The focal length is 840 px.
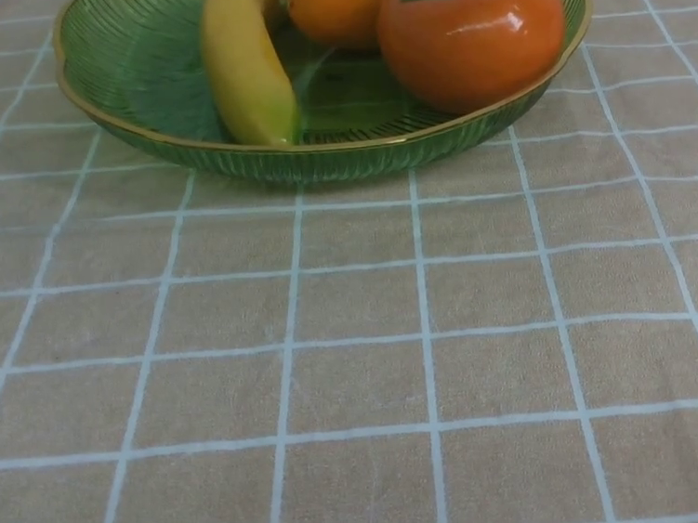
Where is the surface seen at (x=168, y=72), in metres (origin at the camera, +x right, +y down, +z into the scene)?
(-0.090, -0.096, 0.444)

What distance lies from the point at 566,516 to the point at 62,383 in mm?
171

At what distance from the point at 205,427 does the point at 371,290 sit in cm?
7.8

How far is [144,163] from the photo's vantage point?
38.8 cm

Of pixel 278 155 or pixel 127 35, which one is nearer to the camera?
pixel 278 155

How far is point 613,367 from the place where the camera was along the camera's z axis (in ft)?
0.89

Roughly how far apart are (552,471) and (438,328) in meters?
0.07

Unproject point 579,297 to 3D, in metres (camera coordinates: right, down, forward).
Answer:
(0.083, 0.013, 0.297)

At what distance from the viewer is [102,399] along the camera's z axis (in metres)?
0.29

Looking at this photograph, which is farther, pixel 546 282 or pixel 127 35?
pixel 127 35

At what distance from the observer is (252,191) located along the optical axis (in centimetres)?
36.4

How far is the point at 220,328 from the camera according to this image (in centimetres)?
30.6

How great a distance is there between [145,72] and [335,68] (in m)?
0.10

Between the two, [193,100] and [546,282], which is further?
[193,100]

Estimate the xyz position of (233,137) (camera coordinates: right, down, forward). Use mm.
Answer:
(-52, -56, 392)

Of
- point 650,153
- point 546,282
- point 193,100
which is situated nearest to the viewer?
point 546,282

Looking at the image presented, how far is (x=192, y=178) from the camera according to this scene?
0.38 meters

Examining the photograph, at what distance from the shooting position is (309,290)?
0.32 m

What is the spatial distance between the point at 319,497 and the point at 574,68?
26.7 cm

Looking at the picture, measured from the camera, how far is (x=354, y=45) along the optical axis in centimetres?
42.9

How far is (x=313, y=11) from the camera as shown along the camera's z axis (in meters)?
0.41

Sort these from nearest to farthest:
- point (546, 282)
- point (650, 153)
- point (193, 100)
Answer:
point (546, 282) → point (650, 153) → point (193, 100)

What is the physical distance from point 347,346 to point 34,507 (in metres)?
0.11
